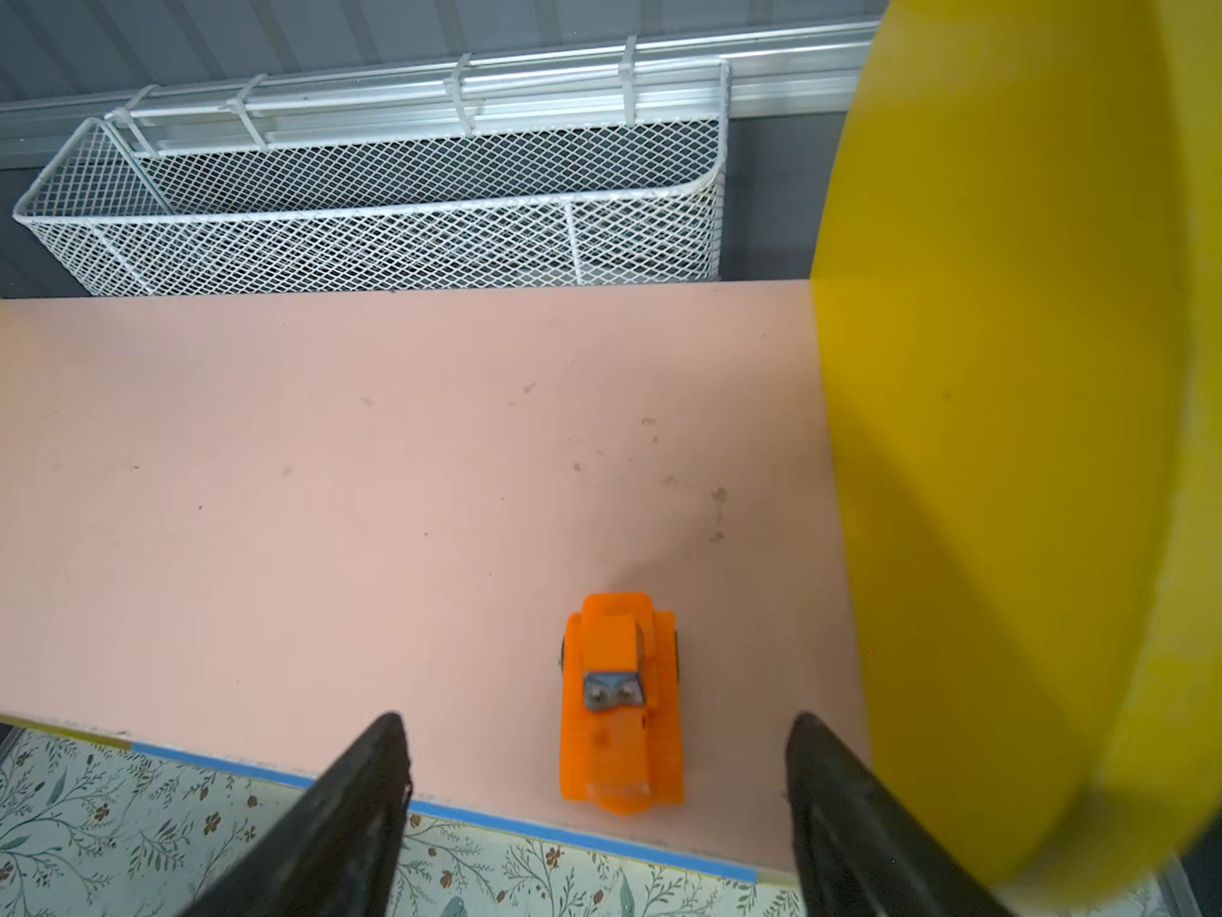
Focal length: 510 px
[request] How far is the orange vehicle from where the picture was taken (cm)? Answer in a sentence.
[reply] Relative to the camera, the orange vehicle sits at a depth of 11.3 cm.
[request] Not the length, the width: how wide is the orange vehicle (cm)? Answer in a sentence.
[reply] The orange vehicle measures 2.8 cm across.
